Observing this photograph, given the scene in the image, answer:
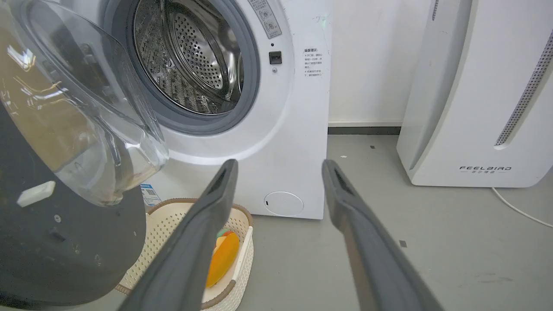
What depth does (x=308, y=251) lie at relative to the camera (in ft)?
1.928

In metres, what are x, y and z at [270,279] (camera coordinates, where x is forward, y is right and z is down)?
(0.538, -0.011, 0.322)

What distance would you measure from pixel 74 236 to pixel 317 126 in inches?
15.29

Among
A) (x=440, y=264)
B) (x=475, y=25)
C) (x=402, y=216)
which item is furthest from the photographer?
(x=402, y=216)

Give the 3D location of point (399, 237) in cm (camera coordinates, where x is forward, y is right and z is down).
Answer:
(58.6, 34.8, 23.6)

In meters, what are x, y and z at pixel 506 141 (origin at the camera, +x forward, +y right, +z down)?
(0.549, 0.628, -0.031)

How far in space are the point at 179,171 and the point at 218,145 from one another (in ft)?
0.511

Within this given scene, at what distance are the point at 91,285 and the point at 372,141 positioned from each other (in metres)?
0.992

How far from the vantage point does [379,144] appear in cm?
93.2

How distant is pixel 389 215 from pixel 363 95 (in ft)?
1.612

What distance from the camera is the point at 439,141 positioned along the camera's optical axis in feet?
1.916

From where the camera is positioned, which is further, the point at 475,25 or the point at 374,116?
the point at 374,116

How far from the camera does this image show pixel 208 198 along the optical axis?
0.086 m

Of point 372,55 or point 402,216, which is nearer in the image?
point 402,216

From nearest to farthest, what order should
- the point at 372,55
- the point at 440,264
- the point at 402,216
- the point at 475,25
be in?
the point at 475,25 → the point at 440,264 → the point at 402,216 → the point at 372,55

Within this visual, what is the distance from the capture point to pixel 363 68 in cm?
81.8

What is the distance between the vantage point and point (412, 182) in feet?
2.337

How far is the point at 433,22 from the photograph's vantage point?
1.751 ft

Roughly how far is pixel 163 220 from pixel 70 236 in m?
0.446

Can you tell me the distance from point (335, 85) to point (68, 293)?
915mm

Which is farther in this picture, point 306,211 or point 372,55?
point 372,55

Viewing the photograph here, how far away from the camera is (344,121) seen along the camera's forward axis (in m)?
0.966

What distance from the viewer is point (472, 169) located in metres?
0.624
